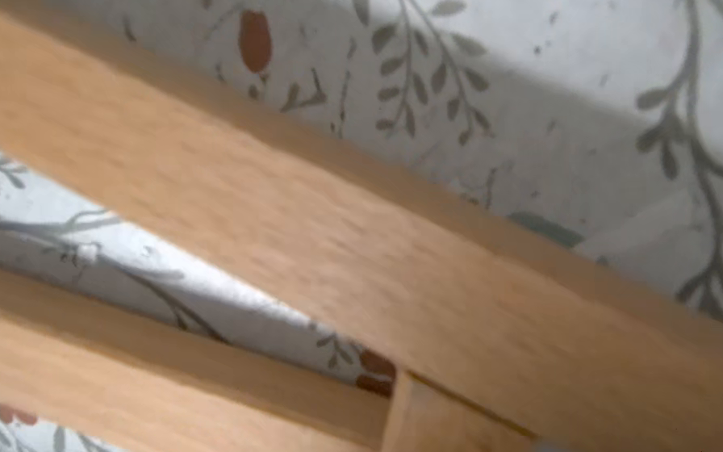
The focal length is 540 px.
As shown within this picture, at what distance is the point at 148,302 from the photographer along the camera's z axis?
0.371 feet

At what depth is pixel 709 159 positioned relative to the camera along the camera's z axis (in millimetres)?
80

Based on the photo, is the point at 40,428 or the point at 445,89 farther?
the point at 40,428

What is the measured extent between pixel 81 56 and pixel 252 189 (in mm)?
28

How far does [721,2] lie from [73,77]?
0.09 meters

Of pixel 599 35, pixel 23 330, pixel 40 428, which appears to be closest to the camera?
pixel 599 35

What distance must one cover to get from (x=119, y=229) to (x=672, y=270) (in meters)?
0.10

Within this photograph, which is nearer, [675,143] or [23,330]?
[675,143]

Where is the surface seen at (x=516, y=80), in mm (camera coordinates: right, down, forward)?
(25, -22, 85)

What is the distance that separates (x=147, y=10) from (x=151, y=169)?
3.6 centimetres

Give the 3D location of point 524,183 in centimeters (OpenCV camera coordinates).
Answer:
(2.7, -0.7, 8.8)

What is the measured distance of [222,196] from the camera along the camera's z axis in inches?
2.97

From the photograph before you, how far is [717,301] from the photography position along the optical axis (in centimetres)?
8.4

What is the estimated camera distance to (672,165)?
0.08 metres

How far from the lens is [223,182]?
75 mm

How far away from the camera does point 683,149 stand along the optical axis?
3.17 inches

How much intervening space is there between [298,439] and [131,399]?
0.03 meters

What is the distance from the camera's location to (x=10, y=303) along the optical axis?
0.346 feet

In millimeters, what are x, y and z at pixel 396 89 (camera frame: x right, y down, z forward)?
(6, -21, 91)

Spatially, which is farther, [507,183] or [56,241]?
[56,241]

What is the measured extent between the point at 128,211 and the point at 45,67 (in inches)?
0.81

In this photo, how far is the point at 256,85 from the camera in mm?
97

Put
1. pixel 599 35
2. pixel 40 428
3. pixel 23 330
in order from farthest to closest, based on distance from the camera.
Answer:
1. pixel 40 428
2. pixel 23 330
3. pixel 599 35
